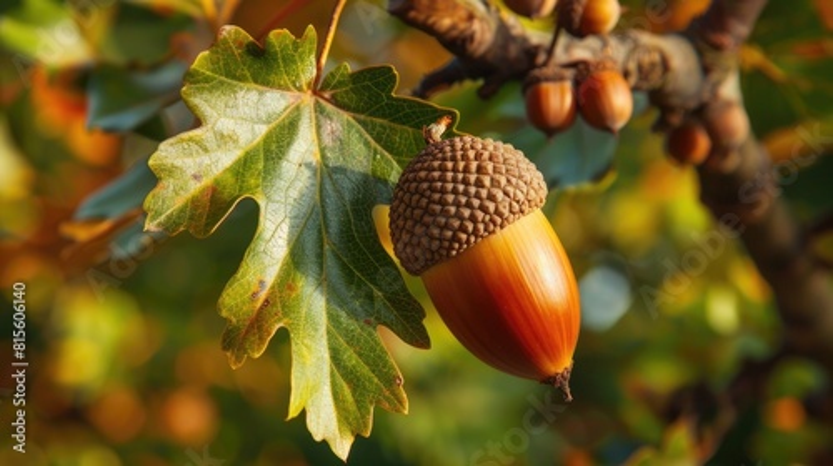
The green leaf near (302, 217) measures 0.037 m across.
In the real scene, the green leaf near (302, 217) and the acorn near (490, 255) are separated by 0.022 m, point to point.
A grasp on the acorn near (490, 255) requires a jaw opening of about 0.016 m.
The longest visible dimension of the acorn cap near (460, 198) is 0.018 m.
